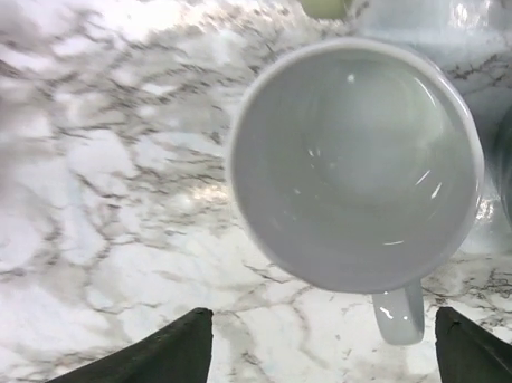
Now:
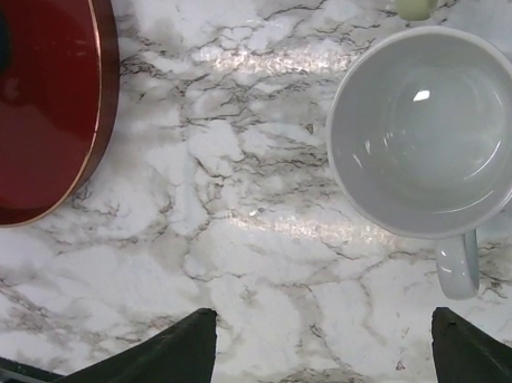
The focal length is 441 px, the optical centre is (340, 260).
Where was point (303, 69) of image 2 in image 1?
[199, 66]
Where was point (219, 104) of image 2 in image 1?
[99, 110]
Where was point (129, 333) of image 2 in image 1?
[32, 373]
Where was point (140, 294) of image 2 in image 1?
[38, 331]
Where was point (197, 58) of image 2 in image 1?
[60, 52]
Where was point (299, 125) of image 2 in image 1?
[201, 134]
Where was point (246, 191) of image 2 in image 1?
[148, 212]
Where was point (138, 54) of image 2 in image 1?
out of view
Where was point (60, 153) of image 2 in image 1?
out of view
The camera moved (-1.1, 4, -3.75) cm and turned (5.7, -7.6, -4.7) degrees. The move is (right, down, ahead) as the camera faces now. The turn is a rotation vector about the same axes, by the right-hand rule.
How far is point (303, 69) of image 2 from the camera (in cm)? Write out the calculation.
Match in image 1: (199, 66)
Lens distortion: small
With the camera's turn undone = (199, 66) rotated by (-5.7, 7.6, 4.7) degrees = (279, 113)
Shift in y = 113 - 69 = 44 px
Pixels from centre = 113 - 260 = -147 px
Depth = (focal length * move down - pixels from centre * move ahead) / shift = (441 * 4 - (-147) * (-3.75)) / 44 = (1764 - 551.25) / 44 = 1212.75 / 44 = 27.6 cm
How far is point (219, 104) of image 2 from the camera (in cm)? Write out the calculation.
Match in image 1: (99, 110)
Lens distortion: small
With the camera's turn undone = (99, 110) rotated by (-5.7, 7.6, 4.7) degrees = (186, 149)
Shift in y = 149 - 104 = 45 px
Pixels from centre = 149 - 260 = -111 px
Depth = (focal length * move down - pixels from centre * move ahead) / shift = (441 * 4 - (-111) * (-3.75)) / 45 = (1764 - 416.25) / 45 = 1347.75 / 45 = 29.9 cm
